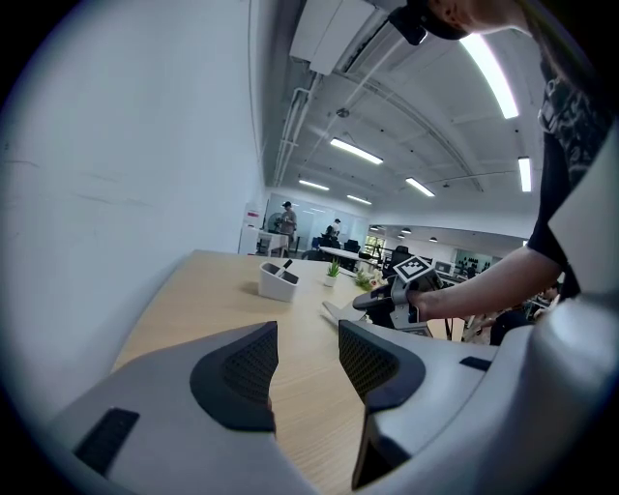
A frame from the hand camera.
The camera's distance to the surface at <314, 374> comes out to 19.7 cm.
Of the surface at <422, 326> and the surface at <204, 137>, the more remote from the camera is the surface at <204, 137>.
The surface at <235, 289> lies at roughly 42.6 cm from the camera.
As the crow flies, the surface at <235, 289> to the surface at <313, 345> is 29.9 cm.
